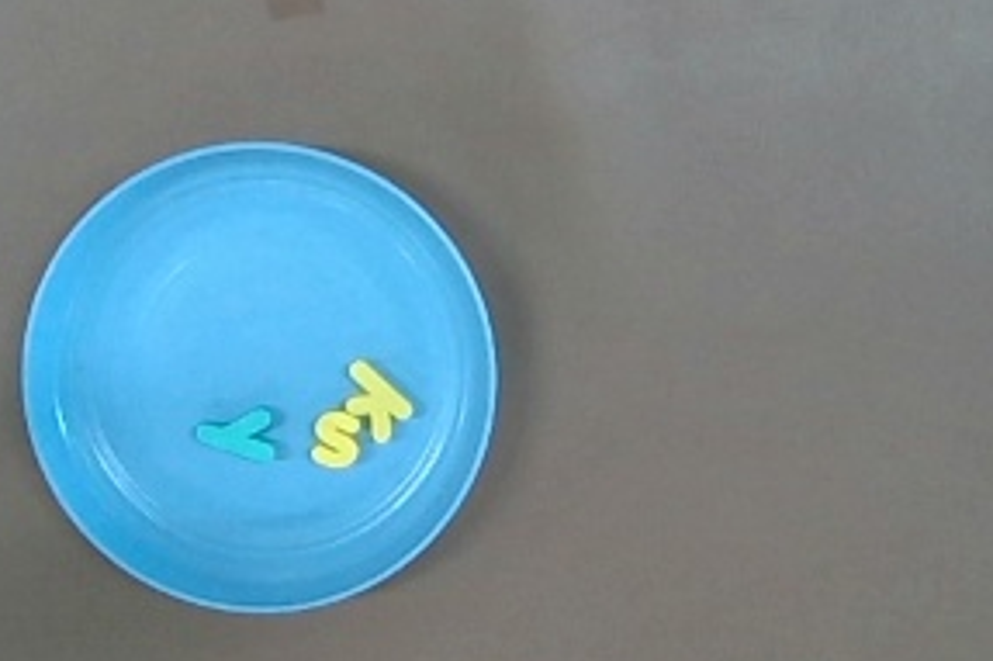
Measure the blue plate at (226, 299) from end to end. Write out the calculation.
Actual span ≈ 19.7 cm
Endpoints: (25, 377), (496, 377)
Apparent span = 496 - 25 = 471 px
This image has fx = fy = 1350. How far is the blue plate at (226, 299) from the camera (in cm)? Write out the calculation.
Depth = focal length * actual span / apparent span = 1350 * 19.7 / 471 = 56.5 cm
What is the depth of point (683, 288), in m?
0.577
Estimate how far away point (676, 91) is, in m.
0.572
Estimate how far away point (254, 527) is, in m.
0.580
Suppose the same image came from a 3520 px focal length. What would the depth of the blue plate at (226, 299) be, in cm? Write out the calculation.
Depth = focal length * actual span / apparent span = 3520 * 19.7 / 471 = 147.2 cm
